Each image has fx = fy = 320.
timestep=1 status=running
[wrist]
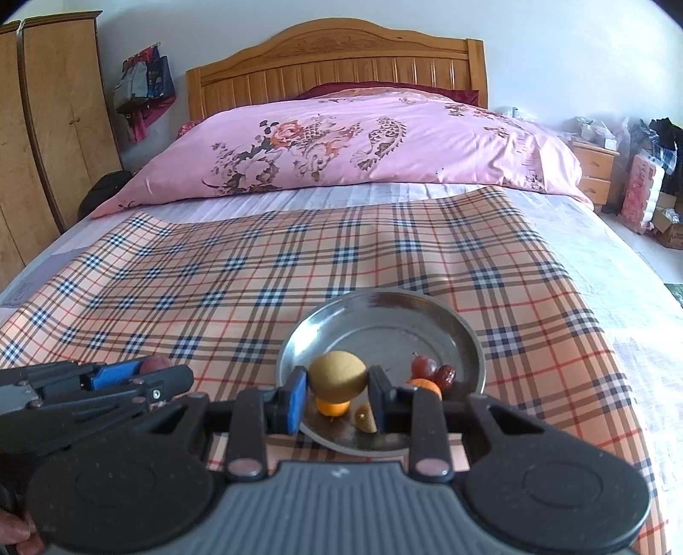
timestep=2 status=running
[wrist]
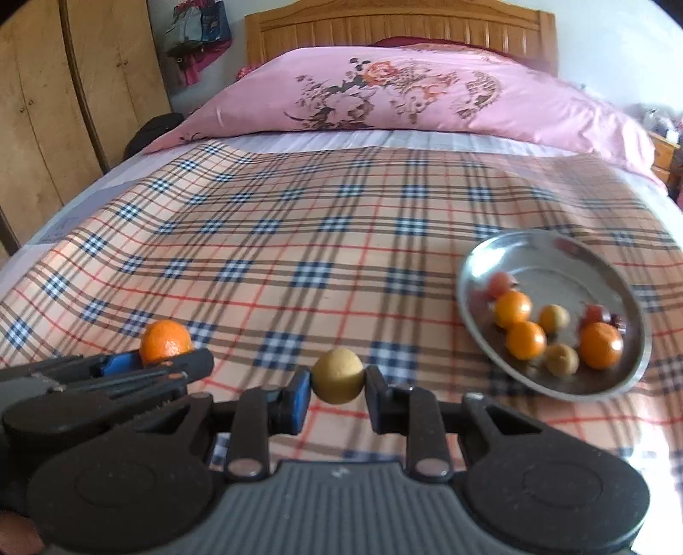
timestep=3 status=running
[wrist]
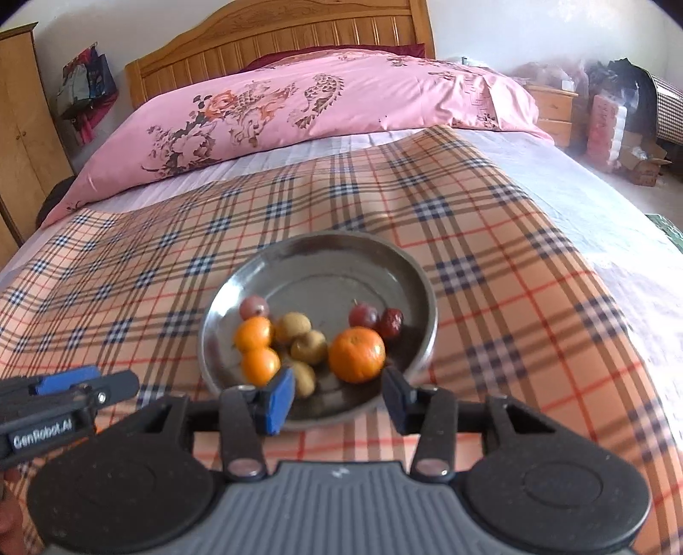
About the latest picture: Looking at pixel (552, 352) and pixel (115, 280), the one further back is pixel (115, 280).
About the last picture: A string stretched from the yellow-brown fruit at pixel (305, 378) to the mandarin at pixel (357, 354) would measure 0.04 metres.
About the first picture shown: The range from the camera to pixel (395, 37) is 1.42 metres.
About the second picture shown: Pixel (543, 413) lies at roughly 0.19 metres from the camera.
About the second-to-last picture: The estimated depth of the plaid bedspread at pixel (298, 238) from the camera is 0.40 metres.
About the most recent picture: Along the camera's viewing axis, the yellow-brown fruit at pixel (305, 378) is 0.23 metres out.
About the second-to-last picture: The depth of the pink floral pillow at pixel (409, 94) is 0.68 metres.
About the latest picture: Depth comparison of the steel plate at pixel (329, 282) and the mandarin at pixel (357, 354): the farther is the steel plate.
